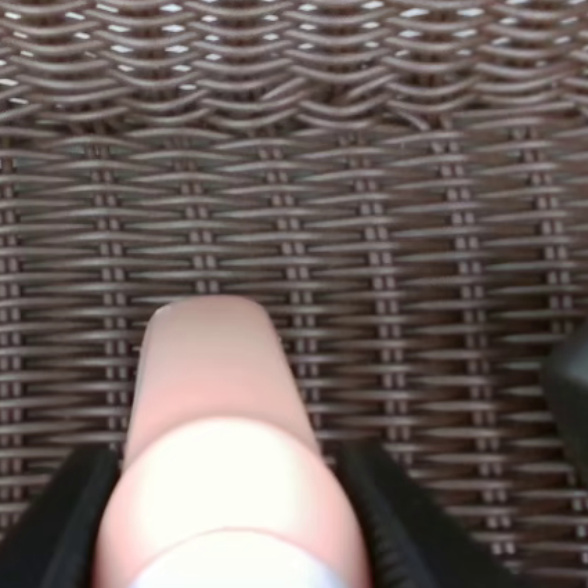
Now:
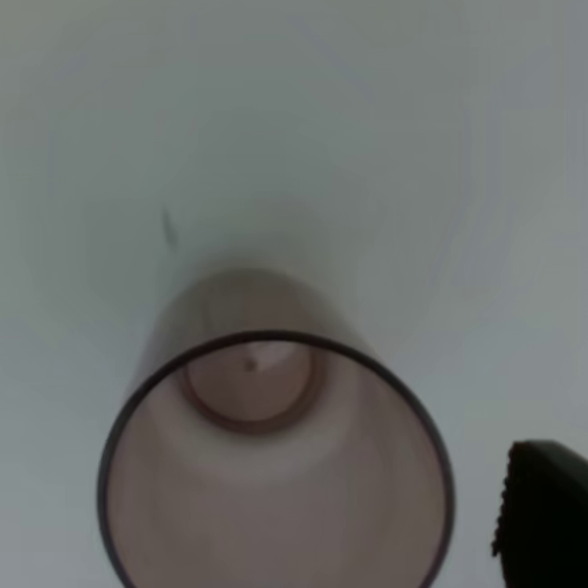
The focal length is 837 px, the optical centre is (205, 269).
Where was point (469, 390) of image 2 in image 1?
out of view
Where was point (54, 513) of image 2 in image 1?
out of view
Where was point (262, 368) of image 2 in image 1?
out of view
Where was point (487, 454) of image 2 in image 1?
out of view
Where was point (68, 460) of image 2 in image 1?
out of view
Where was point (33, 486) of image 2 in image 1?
out of view
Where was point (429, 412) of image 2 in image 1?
out of view
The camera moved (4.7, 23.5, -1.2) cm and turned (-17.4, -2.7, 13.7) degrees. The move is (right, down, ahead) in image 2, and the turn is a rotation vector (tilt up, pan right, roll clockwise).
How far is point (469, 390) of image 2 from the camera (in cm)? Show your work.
Same point in image 1: out of view, so can't triangulate
Depth: about 26.1 cm
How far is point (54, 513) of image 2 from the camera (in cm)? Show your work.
Same point in image 1: out of view, so can't triangulate
Depth: about 26.9 cm
